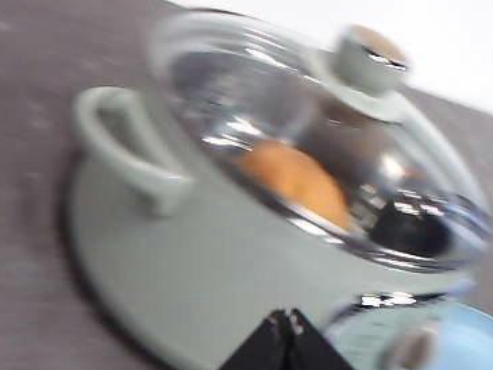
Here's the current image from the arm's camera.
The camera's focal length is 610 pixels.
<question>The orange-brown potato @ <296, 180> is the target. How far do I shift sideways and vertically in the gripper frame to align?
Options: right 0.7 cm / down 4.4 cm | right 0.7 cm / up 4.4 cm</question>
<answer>right 0.7 cm / down 4.4 cm</answer>
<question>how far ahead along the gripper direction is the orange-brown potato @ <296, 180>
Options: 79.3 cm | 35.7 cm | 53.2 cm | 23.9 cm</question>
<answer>23.9 cm</answer>
